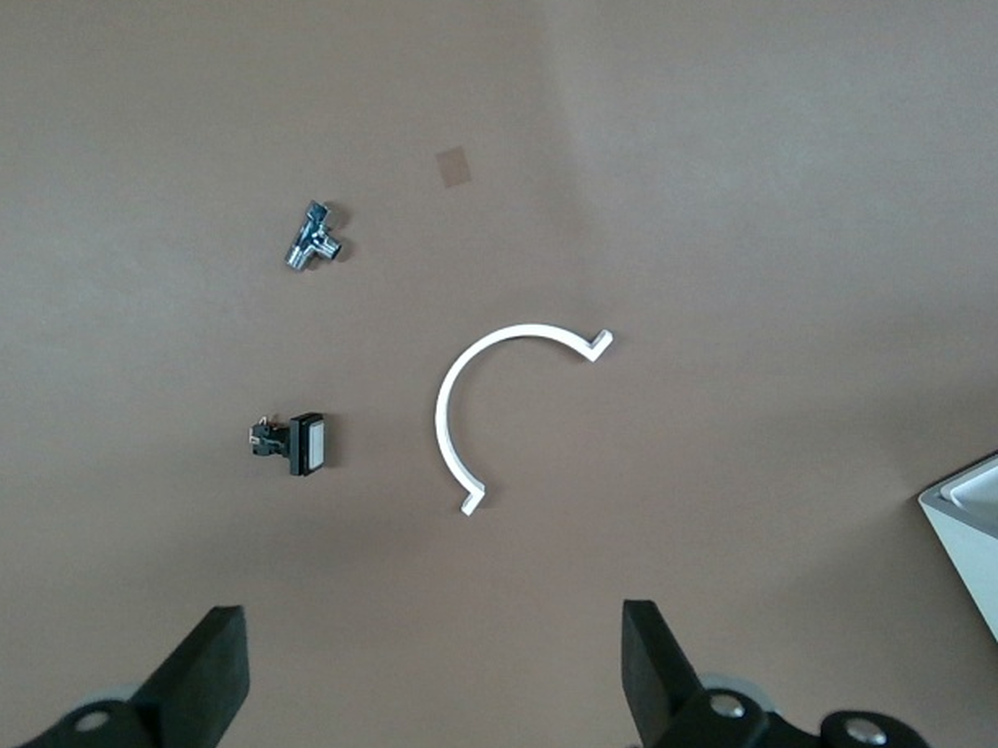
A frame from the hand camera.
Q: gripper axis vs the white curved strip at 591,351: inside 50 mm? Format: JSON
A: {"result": false}
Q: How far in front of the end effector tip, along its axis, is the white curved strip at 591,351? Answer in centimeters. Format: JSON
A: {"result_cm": 37.3}
